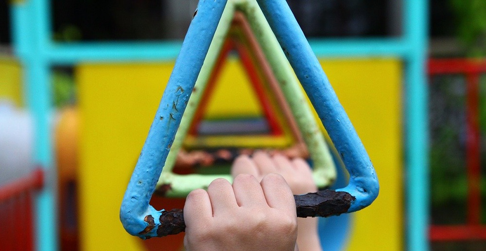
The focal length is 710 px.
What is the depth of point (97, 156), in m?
1.906
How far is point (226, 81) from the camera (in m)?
2.044
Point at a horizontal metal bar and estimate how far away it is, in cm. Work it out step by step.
Pixel: (174, 49)
Edge pixels: (45, 52), (407, 46)
Span in pixels = √((407 - 45)² + (52 - 46)²) = 362 px
Real span ≈ 100.0 cm
Depth = focal length · real span / span in pixels = 710 · 100.0 / 362 = 196.1 cm
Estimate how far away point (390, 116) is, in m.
1.956
